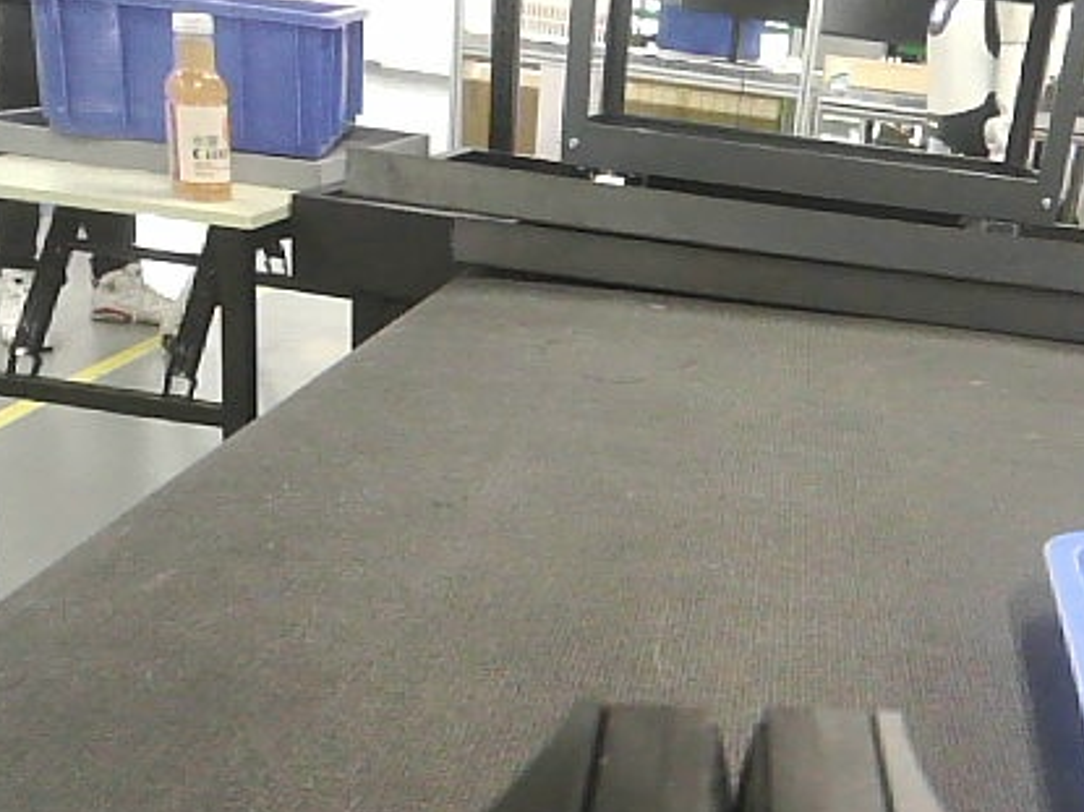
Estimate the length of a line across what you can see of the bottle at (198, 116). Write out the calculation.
Physical size ≈ 18.0 cm
Edge pixels: (193, 13), (202, 198)
Size in the image = √((202 - 193)² + (198 - 13)²) = 185 px
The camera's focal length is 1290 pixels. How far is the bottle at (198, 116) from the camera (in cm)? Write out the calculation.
Distance = focal length × physical size / size in the image = 1290 × 18.0 / 185 = 125.5 cm
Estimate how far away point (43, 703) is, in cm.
39.3
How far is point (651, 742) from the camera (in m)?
0.105
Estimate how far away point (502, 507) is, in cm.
58.3
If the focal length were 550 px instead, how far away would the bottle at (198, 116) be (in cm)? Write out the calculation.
Distance = focal length × physical size / size in the image = 550 × 18.0 / 185 = 53.5 cm
